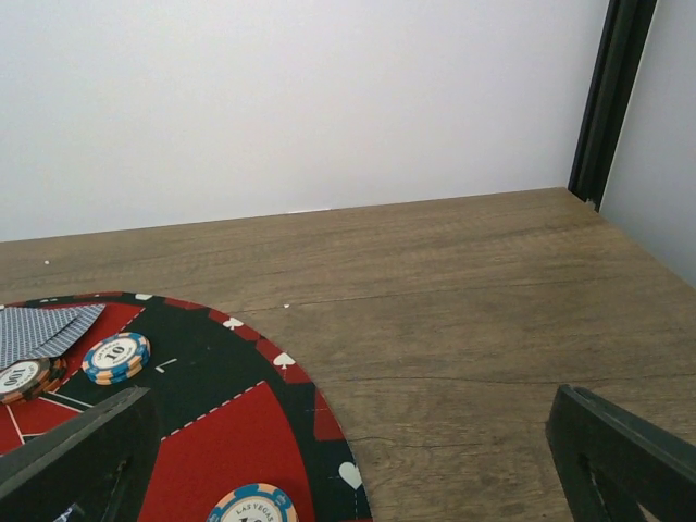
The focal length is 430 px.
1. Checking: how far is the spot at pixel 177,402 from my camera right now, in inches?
9.9
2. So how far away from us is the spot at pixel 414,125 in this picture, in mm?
460
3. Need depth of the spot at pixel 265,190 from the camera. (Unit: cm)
49.1
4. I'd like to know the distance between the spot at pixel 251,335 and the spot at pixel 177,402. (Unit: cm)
6.7
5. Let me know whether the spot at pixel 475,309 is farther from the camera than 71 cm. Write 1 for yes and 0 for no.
0
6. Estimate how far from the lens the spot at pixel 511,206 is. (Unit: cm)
44.7
